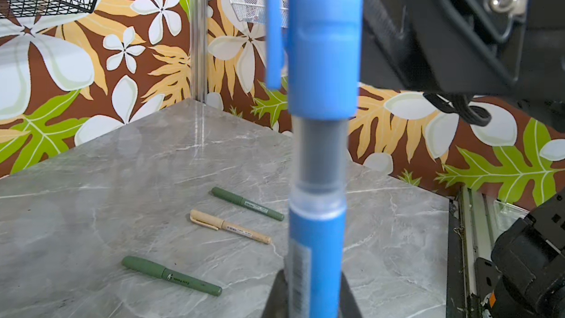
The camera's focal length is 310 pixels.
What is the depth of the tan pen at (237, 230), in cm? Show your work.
Actual size ≈ 13.7 cm
Edge pixels: (189, 214), (270, 242)
Size in the image = sqrt((270 - 189)^2 + (242 - 214)^2) = 86 px
Depth = focal length * actual size / size in the image = 310 * 13.7 / 86 = 49.4 cm
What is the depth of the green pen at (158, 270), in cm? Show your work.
Actual size ≈ 13.8 cm
Edge pixels: (124, 258), (220, 293)
Size in the image = sqrt((220 - 124)^2 + (293 - 258)^2) = 102 px
Depth = focal length * actual size / size in the image = 310 * 13.8 / 102 = 41.9 cm
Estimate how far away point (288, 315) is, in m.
0.074
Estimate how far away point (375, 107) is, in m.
0.712
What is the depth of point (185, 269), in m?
0.421
